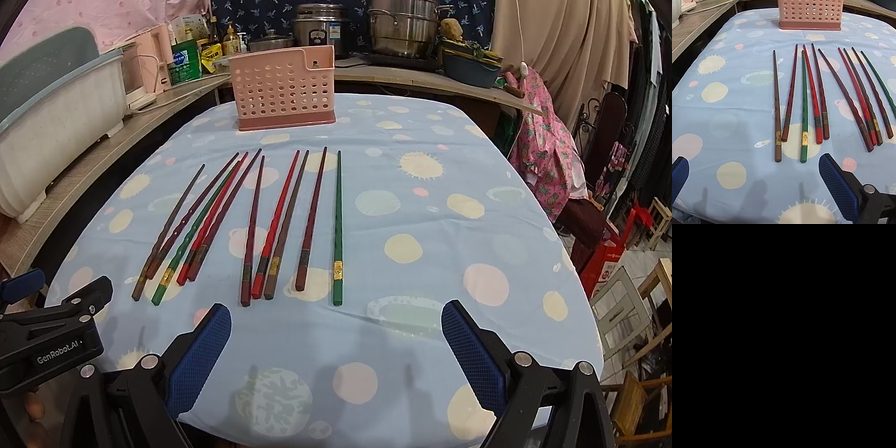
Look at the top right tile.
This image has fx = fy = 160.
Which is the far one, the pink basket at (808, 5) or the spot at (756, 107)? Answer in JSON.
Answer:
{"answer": "pink basket at (808, 5)"}
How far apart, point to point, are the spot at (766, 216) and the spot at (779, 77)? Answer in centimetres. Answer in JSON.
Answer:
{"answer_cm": 21.6}
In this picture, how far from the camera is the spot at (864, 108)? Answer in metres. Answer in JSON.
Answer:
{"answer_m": 0.228}
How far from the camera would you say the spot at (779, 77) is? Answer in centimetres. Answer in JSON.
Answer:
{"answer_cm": 27.6}
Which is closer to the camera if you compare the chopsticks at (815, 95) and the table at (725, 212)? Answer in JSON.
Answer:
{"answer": "table"}
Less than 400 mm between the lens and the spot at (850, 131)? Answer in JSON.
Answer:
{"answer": true}
